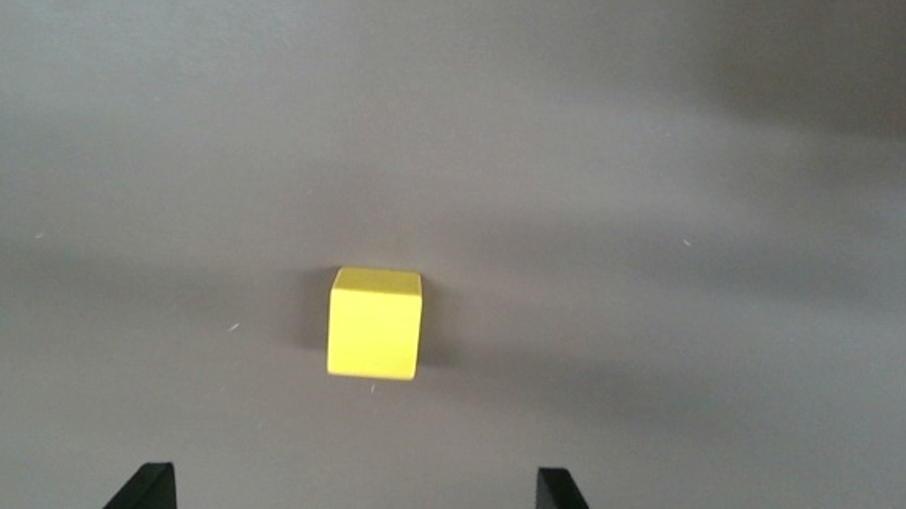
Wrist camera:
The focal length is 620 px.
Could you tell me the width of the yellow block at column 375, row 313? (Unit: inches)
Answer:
1.9 in.
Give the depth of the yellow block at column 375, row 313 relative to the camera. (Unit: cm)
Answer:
33.7 cm.
